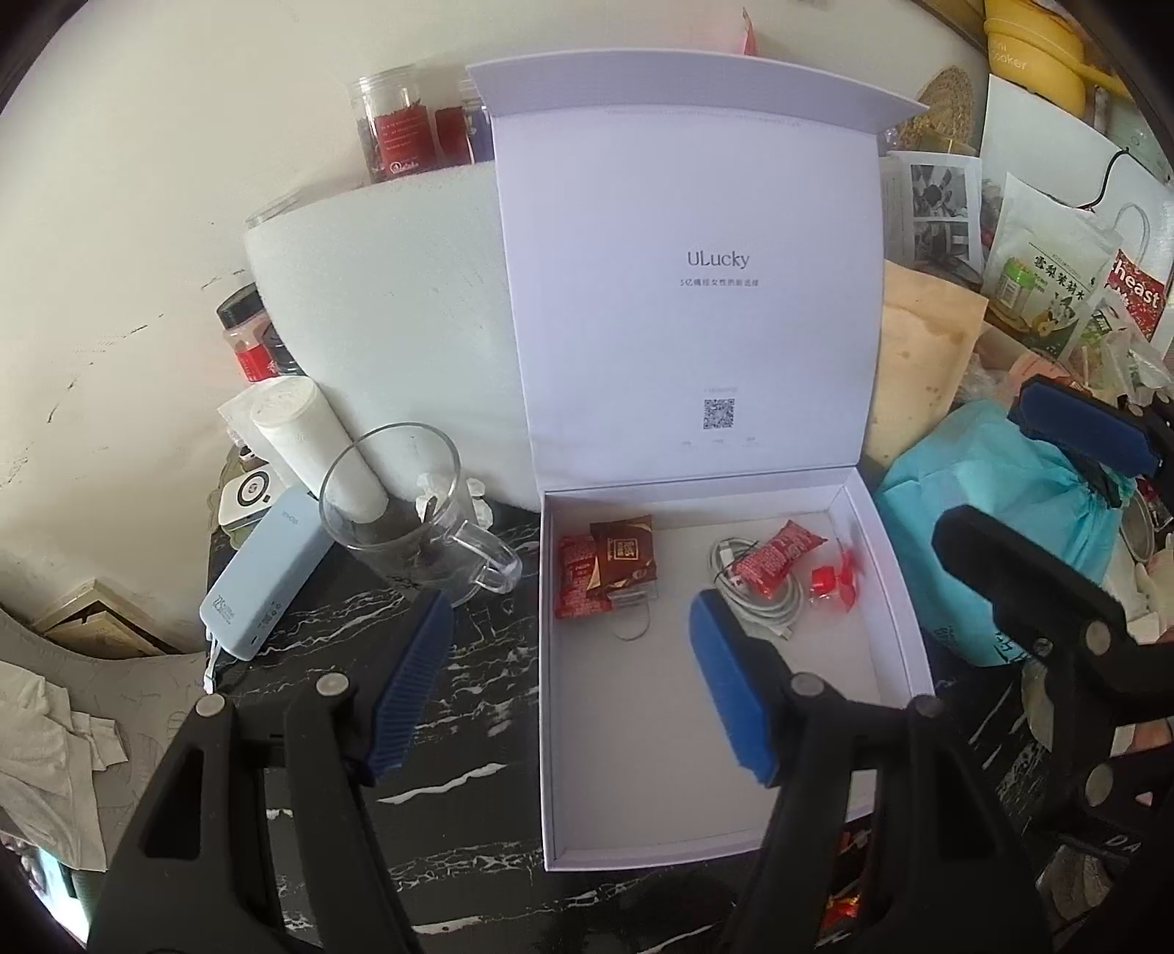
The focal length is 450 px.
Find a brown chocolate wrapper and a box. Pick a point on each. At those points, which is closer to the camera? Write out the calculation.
Brown chocolate wrapper: at (625, 561), depth: about 27.1 cm
Box: at (690, 207), depth: about 20.0 cm
Compare the depths: 20.0 < 27.1
Answer: box
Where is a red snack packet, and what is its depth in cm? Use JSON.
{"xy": [764, 568], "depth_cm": 27.1}
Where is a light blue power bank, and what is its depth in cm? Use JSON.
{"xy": [242, 607], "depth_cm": 27.5}
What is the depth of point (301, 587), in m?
0.316
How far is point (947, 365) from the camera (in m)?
0.210
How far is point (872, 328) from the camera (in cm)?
22.4
